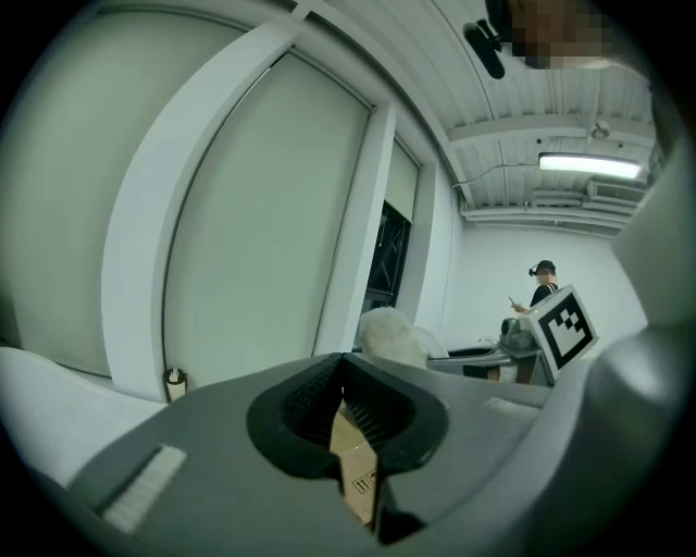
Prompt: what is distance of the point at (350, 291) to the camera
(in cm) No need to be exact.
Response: 86 cm

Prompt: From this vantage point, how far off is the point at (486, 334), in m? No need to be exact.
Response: 1.94 m

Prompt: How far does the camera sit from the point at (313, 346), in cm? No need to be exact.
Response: 95 cm

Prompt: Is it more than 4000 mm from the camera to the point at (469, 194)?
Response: no

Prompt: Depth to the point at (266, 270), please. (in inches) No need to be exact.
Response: 29 in

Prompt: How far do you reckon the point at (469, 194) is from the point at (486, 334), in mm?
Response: 2134 mm

